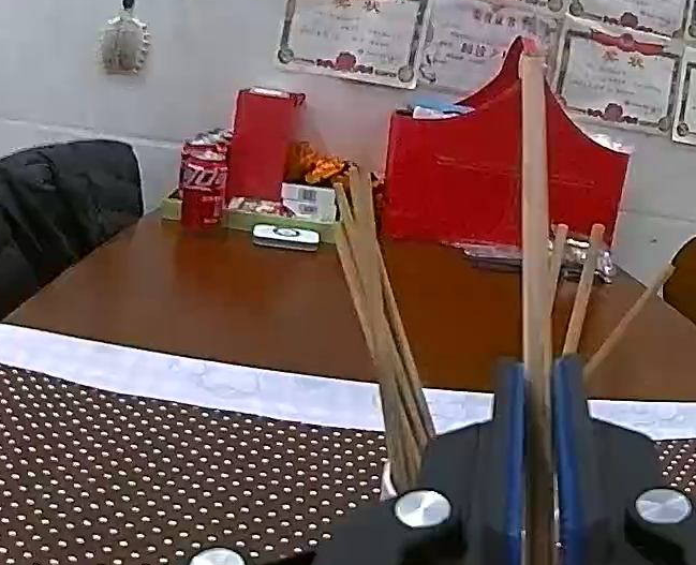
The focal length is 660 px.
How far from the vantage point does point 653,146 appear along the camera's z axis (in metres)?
1.12

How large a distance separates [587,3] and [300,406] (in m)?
0.93

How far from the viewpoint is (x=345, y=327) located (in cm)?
64.7

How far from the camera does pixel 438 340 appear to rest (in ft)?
2.12

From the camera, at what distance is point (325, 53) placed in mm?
1086

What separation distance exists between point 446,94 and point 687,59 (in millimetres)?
473

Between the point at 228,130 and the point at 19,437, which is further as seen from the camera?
the point at 228,130

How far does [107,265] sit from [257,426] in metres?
0.35

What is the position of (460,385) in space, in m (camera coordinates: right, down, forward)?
(0.094, 0.088, 0.554)

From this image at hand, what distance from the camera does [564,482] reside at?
0.09m

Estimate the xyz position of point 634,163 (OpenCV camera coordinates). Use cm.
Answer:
(52.8, -22.0, 113.0)

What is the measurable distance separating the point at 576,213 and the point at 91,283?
734 millimetres

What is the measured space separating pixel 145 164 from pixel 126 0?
0.966ft

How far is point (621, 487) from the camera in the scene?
0.08m

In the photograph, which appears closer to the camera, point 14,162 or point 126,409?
point 126,409

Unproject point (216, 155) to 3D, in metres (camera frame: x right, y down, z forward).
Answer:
(-0.191, -0.171, 0.909)

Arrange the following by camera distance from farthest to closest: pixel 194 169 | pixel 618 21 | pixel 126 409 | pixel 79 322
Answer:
1. pixel 618 21
2. pixel 194 169
3. pixel 79 322
4. pixel 126 409

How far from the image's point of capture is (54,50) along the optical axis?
3.575 feet

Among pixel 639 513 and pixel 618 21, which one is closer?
pixel 639 513

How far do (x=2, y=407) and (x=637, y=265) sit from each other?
112.0 centimetres

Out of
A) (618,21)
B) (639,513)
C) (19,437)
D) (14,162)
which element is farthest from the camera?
(618,21)

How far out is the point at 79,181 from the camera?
833mm

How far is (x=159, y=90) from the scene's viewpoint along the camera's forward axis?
1.11 m
